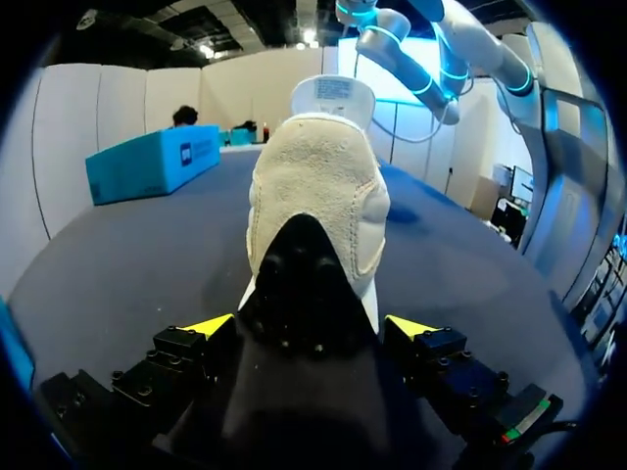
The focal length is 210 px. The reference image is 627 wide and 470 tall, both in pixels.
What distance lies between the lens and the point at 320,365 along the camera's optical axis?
10.6cm

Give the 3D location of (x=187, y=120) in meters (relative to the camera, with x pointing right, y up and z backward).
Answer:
(-0.978, 0.940, -1.220)

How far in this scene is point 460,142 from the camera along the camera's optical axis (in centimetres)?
177.7

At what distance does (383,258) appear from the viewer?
20.4 cm

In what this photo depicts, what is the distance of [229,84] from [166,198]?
2494 mm

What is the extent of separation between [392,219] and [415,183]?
0.311m

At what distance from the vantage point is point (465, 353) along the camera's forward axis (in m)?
0.053

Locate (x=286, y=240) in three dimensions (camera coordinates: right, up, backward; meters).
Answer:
(-0.010, 0.000, -0.078)

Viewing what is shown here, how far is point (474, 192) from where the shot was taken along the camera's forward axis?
216.7cm

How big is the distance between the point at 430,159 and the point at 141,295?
8.292 feet

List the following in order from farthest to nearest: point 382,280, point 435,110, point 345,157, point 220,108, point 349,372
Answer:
point 220,108 > point 435,110 > point 382,280 > point 349,372 > point 345,157

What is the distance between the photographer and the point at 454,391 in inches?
1.52

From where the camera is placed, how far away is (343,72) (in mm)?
1377

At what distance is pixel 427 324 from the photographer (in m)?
0.130

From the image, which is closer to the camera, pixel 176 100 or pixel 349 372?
pixel 349 372

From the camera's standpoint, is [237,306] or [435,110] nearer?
[237,306]

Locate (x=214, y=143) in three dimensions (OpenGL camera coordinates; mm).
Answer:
(-318, 315, -570)

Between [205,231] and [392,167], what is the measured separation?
66.9 cm

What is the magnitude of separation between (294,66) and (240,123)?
950mm

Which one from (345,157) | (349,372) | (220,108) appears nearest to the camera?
(345,157)

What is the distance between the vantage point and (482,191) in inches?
82.62

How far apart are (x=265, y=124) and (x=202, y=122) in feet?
3.176

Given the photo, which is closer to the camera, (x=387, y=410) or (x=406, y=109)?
(x=387, y=410)
